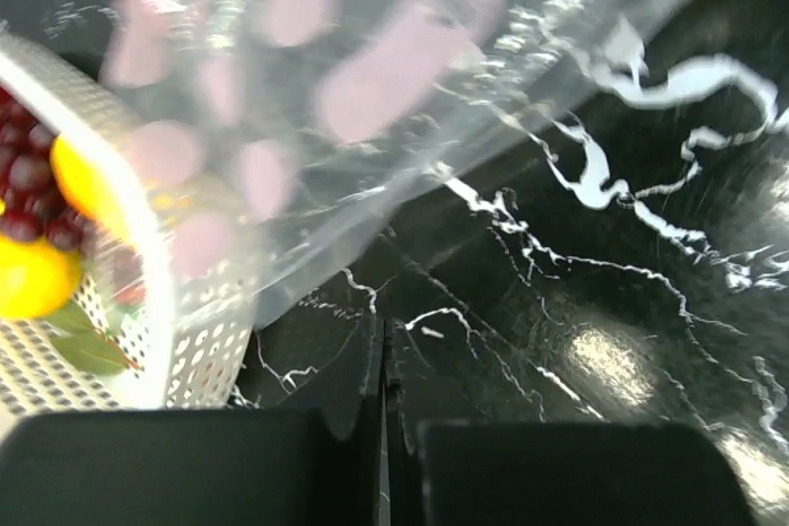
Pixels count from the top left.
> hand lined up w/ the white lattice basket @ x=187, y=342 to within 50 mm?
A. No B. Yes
A. No
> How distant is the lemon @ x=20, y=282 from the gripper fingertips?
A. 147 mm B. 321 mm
B. 321 mm
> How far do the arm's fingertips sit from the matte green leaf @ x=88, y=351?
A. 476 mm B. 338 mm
B. 338 mm
